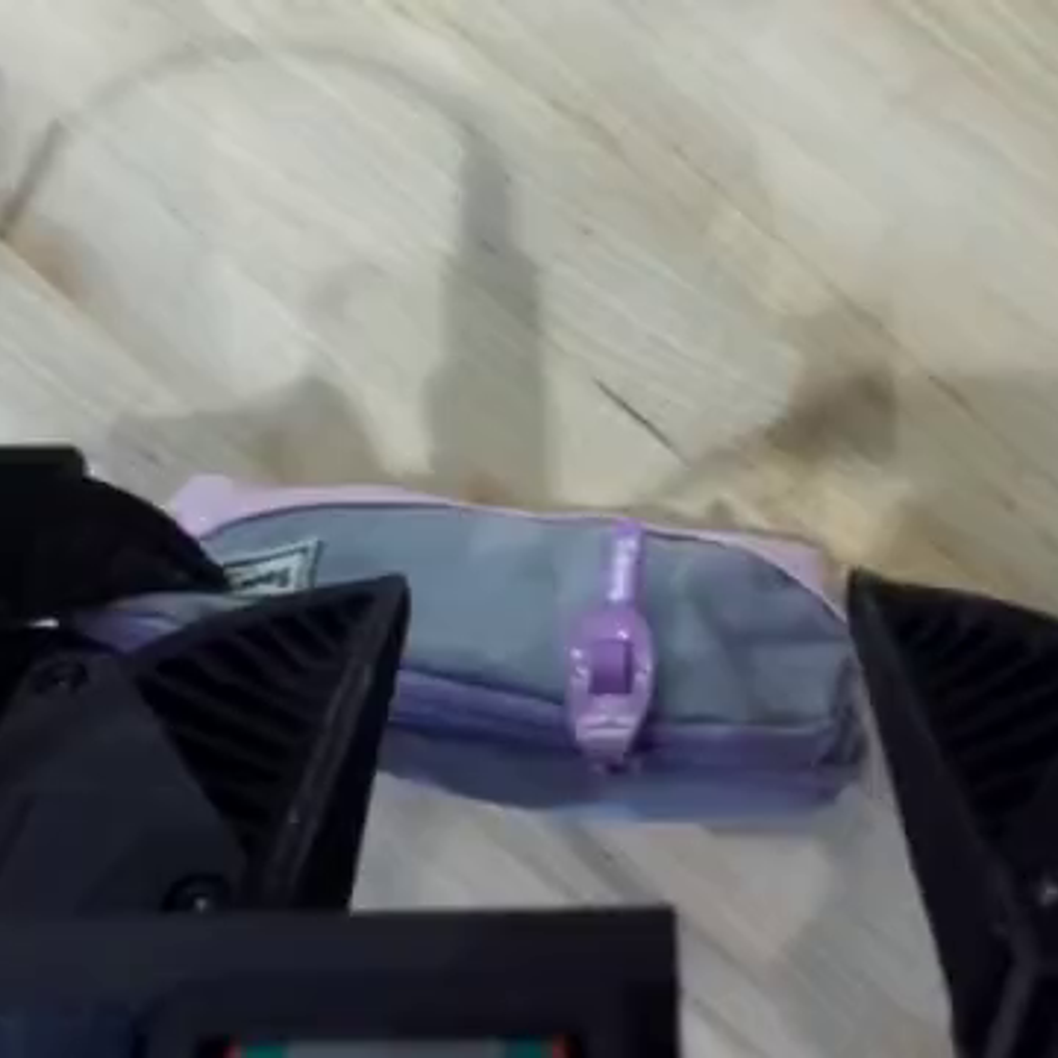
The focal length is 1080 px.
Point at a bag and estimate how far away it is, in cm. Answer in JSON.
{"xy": [630, 680], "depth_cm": 23.0}
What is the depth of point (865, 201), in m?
0.312
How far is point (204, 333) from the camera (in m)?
0.354
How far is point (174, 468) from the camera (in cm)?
36.0
